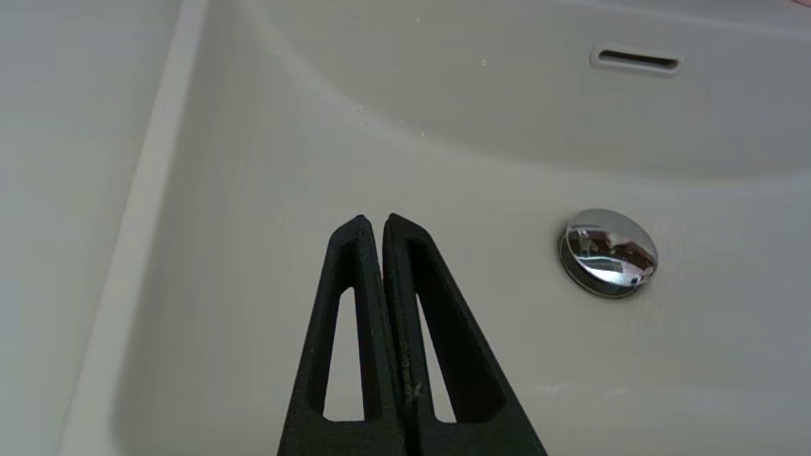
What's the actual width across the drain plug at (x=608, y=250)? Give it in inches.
roughly 2.7 inches
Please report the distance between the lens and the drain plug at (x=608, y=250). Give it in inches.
roughly 17.2 inches
